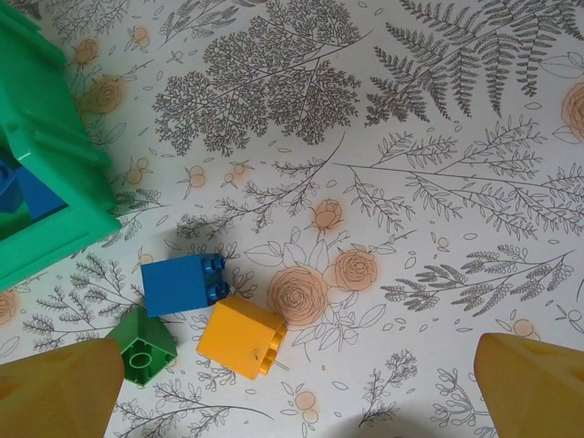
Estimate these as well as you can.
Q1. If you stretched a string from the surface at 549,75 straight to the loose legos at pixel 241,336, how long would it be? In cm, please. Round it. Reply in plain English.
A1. The loose legos at pixel 241,336 lies at a distance from the surface at 549,75 of about 25 centimetres.

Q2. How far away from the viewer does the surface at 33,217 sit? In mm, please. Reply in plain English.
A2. The z-distance from the camera to the surface at 33,217 is 222 millimetres.

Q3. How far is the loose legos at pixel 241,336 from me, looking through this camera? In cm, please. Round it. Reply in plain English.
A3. The loose legos at pixel 241,336 lies at roughly 20 centimetres from the camera.

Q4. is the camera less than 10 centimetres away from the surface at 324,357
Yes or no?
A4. no

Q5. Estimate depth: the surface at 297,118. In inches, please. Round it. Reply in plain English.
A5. The surface at 297,118 appears at a camera distance of 9 inches.

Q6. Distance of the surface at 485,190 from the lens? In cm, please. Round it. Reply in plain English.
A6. The depth of the surface at 485,190 is 22 centimetres.

